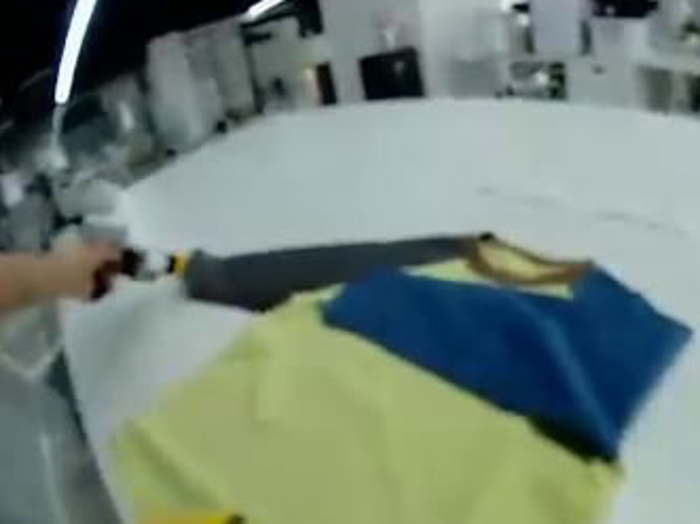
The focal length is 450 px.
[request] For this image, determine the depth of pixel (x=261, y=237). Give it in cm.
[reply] 66.7cm.
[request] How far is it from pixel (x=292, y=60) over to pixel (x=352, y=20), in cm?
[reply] 305.0cm.
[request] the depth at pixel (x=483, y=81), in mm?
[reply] 2962mm.
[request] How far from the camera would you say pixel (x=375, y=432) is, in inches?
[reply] 11.4in.
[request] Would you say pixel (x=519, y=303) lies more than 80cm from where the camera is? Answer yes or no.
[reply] No.
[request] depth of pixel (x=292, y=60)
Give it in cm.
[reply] 565.6cm.
